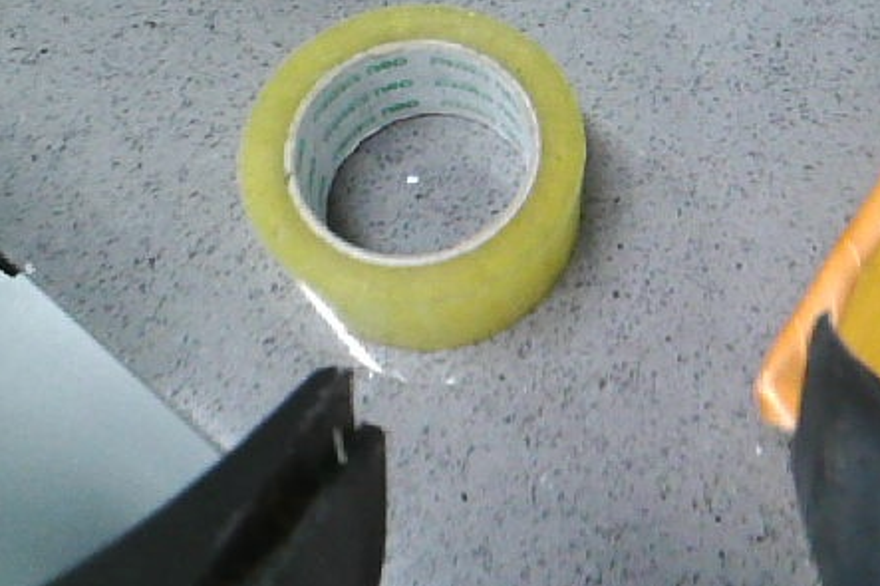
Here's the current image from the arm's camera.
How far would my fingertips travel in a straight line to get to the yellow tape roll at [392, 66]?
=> approx. 24.2 cm
